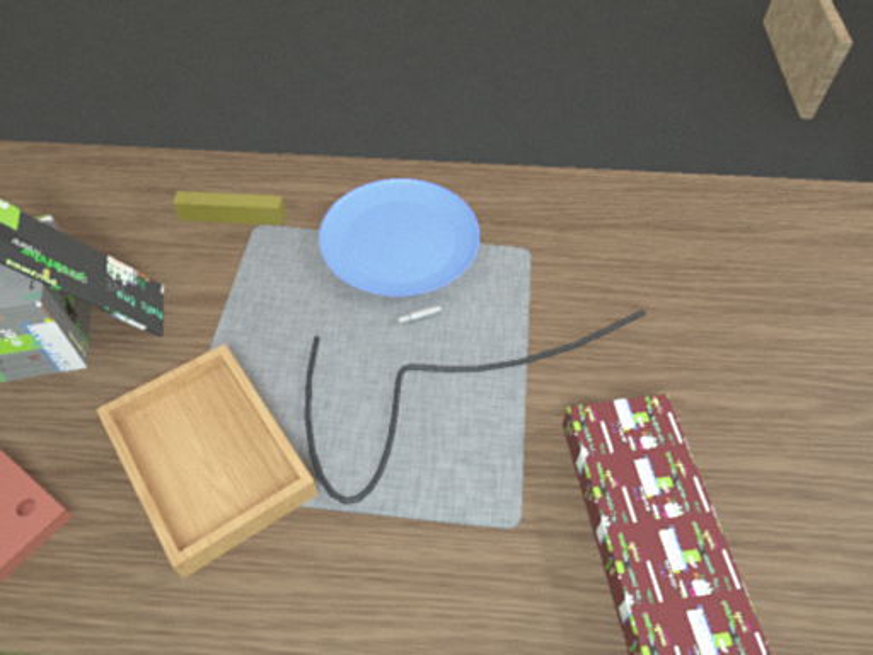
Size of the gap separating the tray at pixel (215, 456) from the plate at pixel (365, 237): 12 centimeters
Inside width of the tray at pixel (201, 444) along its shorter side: 10 centimeters
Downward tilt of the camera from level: 54°
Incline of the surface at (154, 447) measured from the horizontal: 0°
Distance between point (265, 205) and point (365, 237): 10 centimeters
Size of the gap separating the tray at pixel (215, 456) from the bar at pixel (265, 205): 17 centimeters
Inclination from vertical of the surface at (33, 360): 0°
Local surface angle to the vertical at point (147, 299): 34°
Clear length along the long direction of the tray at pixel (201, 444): 14 centimeters
